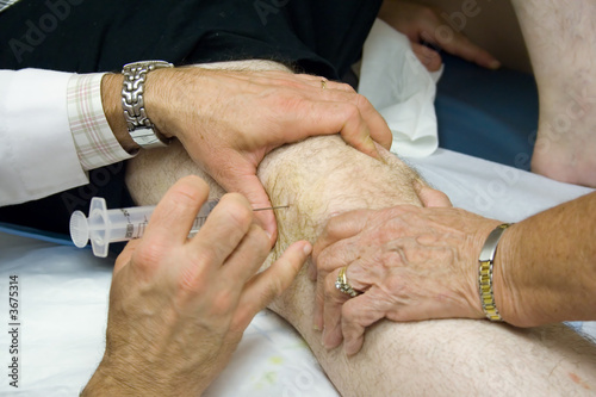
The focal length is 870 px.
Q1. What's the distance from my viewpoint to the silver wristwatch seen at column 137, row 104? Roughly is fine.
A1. 28 in

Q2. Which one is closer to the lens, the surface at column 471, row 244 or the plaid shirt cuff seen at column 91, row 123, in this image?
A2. The surface at column 471, row 244

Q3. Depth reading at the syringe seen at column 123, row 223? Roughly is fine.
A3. 25 in

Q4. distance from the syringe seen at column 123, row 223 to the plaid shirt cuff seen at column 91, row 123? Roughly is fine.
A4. 5 in

